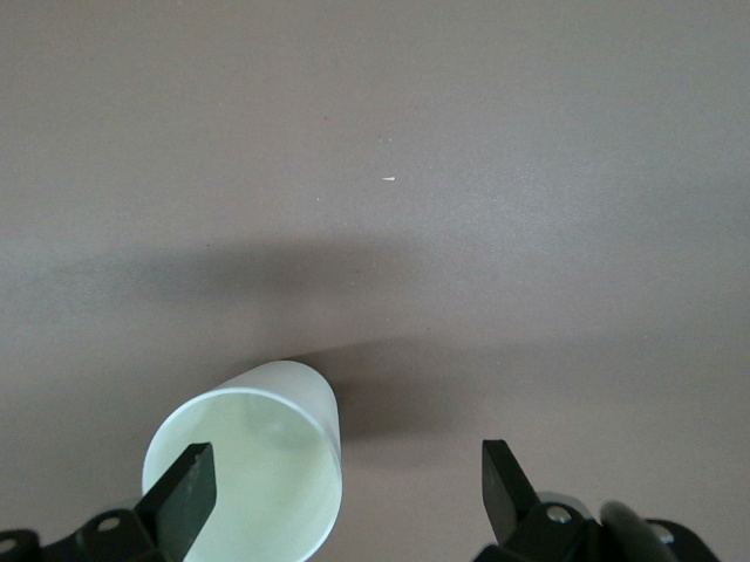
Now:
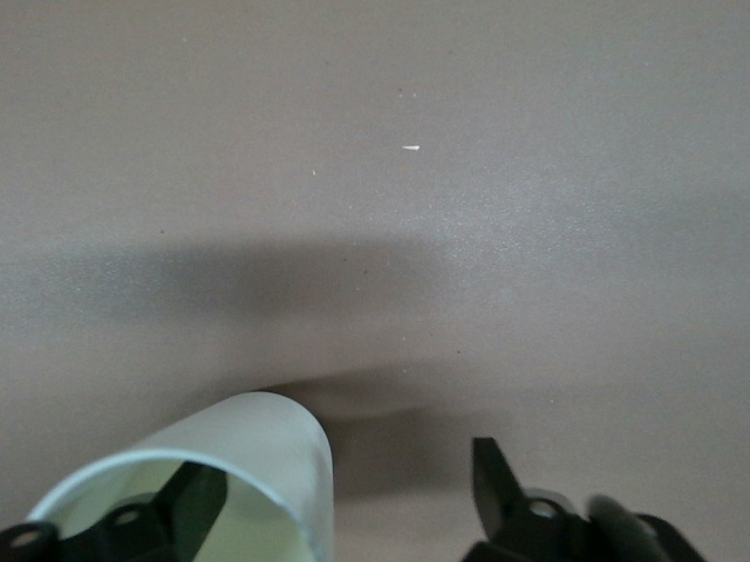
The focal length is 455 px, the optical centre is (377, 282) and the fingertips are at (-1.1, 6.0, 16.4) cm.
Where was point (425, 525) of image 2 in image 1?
[412, 459]
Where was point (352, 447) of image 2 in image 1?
[352, 400]
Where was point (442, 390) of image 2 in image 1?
[419, 358]
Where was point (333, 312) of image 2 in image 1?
[334, 301]
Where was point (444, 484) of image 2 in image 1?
[427, 429]
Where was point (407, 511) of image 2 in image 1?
[396, 448]
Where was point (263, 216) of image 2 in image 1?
[278, 231]
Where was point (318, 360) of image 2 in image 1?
[325, 336]
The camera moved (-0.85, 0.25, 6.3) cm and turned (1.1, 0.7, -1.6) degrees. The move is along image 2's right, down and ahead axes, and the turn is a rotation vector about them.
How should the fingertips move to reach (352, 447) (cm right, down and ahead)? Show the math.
In image 1: (352, 400)
Lens distortion: small
Corrected for the turn = (352, 400) rotated by (-1.1, -0.7, 1.6) degrees = (343, 409)
Disparity in y = 409 - 447 = -38 px
Pixels from centre = 409 - 282 = 127 px
Depth = (focal length * move down - pixels from centre * move ahead) / disparity = (455 * 0.25 - 127 * 6.3) / (-38) = (113.75 - 800.1) / (-38) = -686.35 / (-38) = 18.1 cm
Right of the camera = (x - centre x) * depth / focal length = (352 - 377) * 18.1 / 455 = -1.0 cm
Down from the camera = (y - centre y) * depth / focal length = (447 - 282) * 18.1 / 455 = 6.6 cm
Offset = (right, down, depth) - fingertips = (-1.0, 6.6, 18.1) - (-1.1, 6.0, 16.4) = (0.1, 0.6, 1.7) cm
Would the fingertips close on that exact spot? no
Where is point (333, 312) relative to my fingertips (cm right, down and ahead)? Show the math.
In image 1: (334, 301)
Lens distortion: small
Corrected for the turn = (334, 301) rotated by (-1.1, -0.7, 1.6) degrees = (328, 308)
Disparity in x = 328 - 333 = -5 px, too small to triangulate
Depth by eye: about 18.0 cm
Right of the camera = (x - centre x) * depth / focal length = (333 - 377) * 18.0 / 455 = -1.7 cm
Down from the camera = (y - centre y) * depth / focal length = (312 - 282) * 18.0 / 455 = 1.2 cm
Offset = (right, down, depth) - fingertips = (-1.7, 1.2, 18.0) - (-1.1, 6.0, 16.4) = (-0.6, -4.8, 1.6) cm
Would the fingertips close on that exact spot? no
